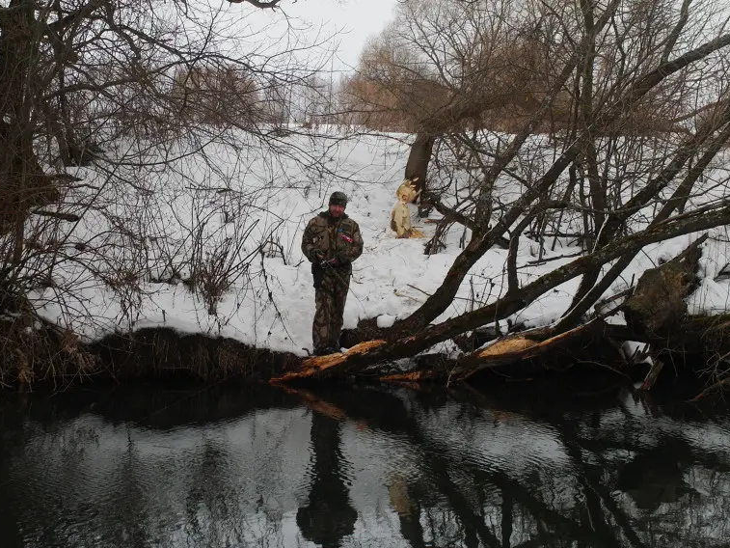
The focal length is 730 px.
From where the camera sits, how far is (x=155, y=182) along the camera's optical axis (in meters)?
8.66

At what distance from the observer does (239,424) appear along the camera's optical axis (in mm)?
6869

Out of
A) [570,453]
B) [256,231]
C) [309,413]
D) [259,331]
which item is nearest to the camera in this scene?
[570,453]

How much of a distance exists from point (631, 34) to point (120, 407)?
677 cm

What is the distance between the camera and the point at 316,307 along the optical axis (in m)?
8.17

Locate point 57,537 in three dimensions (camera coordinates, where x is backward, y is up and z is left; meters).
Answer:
(-4.37, -1.58, 1.84)

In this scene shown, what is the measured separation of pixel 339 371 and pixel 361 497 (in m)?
3.16

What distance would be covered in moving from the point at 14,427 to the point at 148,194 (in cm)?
251

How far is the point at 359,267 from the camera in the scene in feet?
34.0

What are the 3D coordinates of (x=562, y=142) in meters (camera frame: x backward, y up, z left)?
(-8.62, 1.55, -2.33)

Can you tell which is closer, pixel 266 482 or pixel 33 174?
pixel 266 482

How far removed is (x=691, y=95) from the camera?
7.64 metres

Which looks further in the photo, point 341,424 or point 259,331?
point 259,331

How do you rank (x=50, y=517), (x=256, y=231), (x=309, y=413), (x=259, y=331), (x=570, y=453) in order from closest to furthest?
(x=50, y=517), (x=570, y=453), (x=309, y=413), (x=259, y=331), (x=256, y=231)

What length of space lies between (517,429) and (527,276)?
3347 millimetres

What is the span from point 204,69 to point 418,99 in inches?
192

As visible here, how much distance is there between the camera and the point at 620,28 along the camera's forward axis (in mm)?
8451

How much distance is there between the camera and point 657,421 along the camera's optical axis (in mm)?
7017

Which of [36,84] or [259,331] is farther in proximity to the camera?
[259,331]

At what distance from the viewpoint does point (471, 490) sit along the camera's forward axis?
5.29 meters

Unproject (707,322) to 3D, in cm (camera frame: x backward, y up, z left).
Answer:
(-794, -53, -371)

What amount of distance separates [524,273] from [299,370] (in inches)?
132

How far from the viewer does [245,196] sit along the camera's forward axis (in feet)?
30.2
